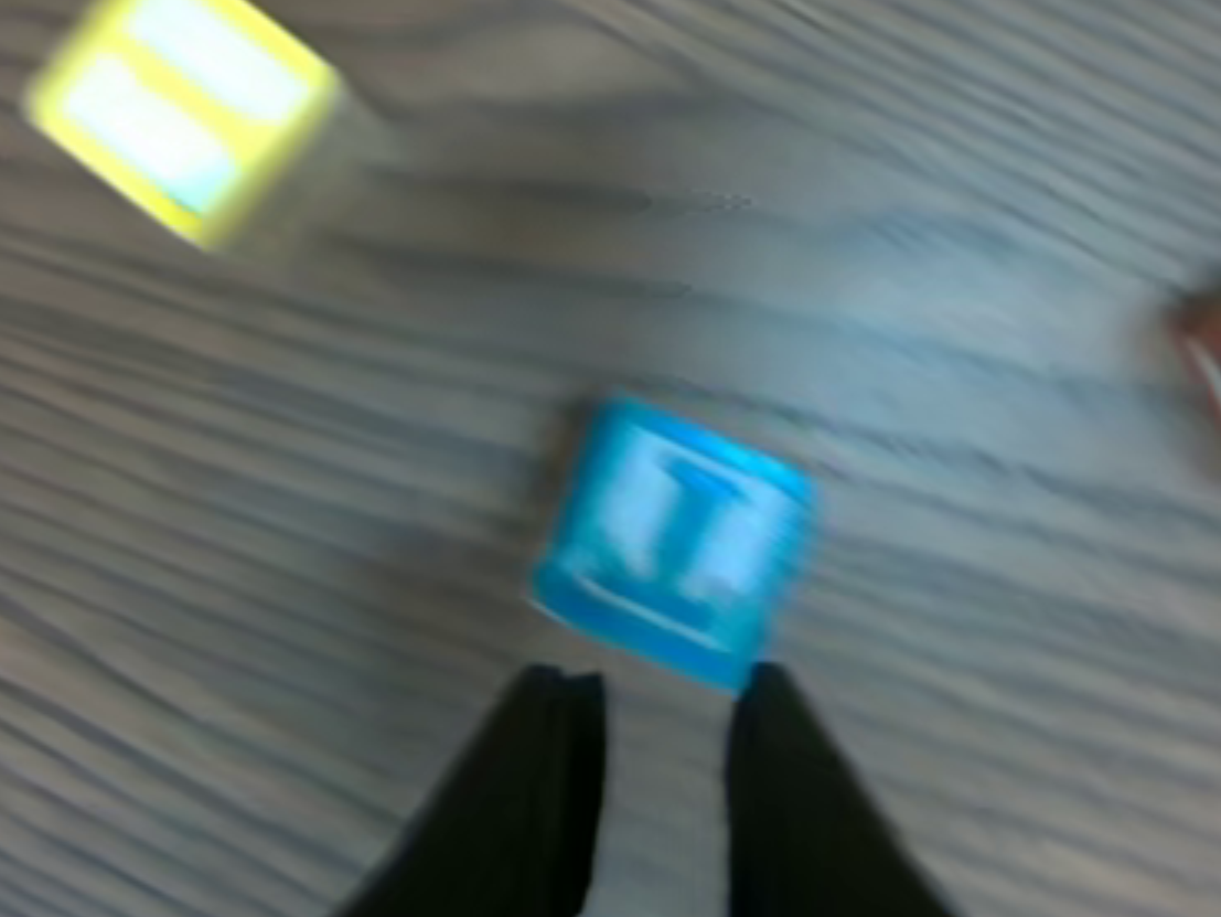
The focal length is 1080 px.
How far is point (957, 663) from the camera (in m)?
0.17
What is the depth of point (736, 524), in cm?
14.5
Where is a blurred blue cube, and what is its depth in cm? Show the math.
Position in the image: (676, 537)
Edges: (562, 497), (783, 588)
Apparent span = √((783 - 562)² + (588 - 497)²) = 239 px
True span ≈ 3.2 cm
Distance = focal length · true span / apparent span = 1080 · 3.2 / 239 = 14.5 cm
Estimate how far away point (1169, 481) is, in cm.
17.1
